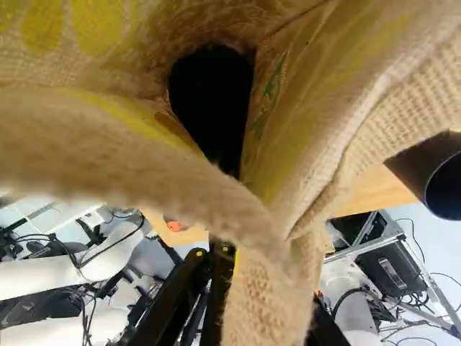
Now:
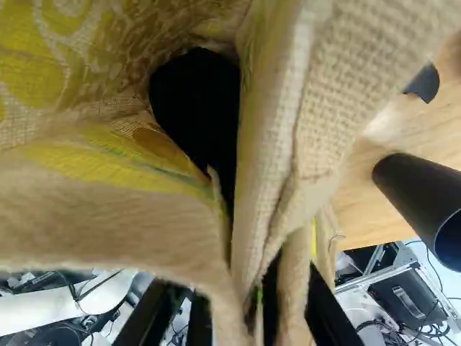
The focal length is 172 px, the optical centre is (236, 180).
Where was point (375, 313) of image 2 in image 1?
[361, 281]
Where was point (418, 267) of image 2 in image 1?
[403, 239]
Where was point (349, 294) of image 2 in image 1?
[337, 263]
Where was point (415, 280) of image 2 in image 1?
[400, 252]
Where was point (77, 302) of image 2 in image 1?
[78, 269]
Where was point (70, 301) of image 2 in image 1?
[72, 268]
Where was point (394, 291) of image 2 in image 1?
[379, 262]
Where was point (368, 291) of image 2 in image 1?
[355, 261]
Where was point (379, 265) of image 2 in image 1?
[367, 238]
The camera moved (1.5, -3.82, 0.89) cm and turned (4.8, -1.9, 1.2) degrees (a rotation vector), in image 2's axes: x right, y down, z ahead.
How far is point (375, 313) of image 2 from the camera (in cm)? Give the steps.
In image 1: (361, 281)
Lens distortion: too large to triangulate
Depth ~ 56.9 cm
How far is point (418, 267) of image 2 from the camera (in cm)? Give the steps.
In image 1: (403, 239)
Lens distortion: too large to triangulate
Depth ~ 49.1 cm
